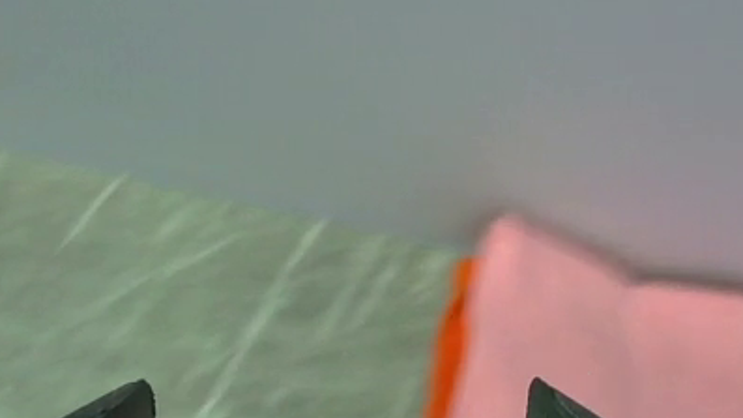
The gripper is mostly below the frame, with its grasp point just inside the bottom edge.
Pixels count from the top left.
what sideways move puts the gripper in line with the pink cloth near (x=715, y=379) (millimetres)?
231 mm to the right
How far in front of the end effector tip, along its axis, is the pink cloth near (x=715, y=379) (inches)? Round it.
7 in
